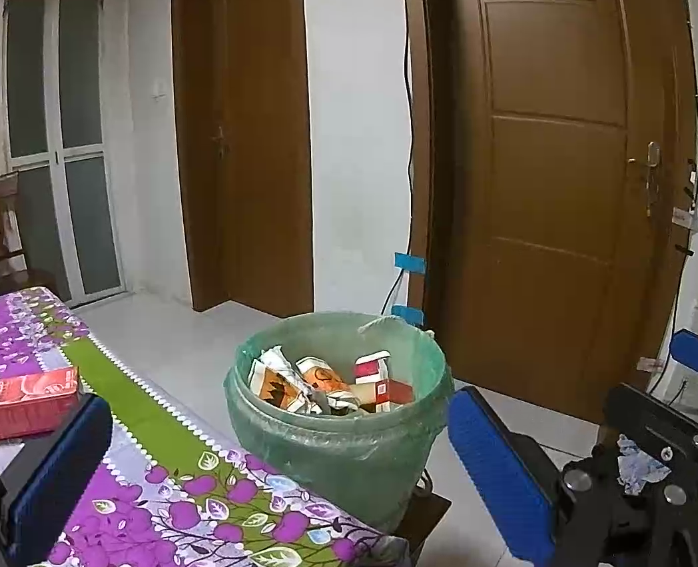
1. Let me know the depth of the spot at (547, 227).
It's roughly 4.2 feet from the lens.
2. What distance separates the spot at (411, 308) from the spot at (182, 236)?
Around 4.4 feet.
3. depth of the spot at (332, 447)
1.2 feet, roughly.
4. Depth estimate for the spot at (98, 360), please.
Roughly 1.2 feet from the viewpoint.
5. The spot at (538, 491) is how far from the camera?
0.2 feet.
